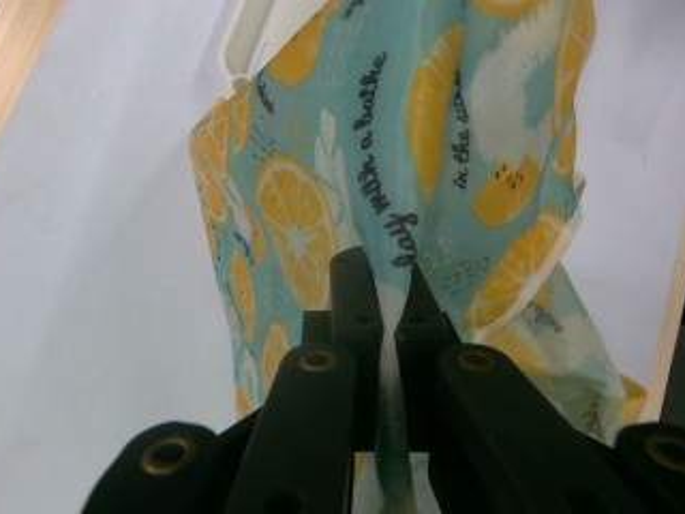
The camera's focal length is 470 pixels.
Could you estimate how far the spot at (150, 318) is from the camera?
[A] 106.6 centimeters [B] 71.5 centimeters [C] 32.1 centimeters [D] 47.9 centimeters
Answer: C
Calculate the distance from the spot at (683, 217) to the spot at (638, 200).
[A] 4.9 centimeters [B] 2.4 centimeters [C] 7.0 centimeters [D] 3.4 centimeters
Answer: D
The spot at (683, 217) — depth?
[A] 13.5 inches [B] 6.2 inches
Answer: A
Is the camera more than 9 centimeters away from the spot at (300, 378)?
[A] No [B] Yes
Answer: A
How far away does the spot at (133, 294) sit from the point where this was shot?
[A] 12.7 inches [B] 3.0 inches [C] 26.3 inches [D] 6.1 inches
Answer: A
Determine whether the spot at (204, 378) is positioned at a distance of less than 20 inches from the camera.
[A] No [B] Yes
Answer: B
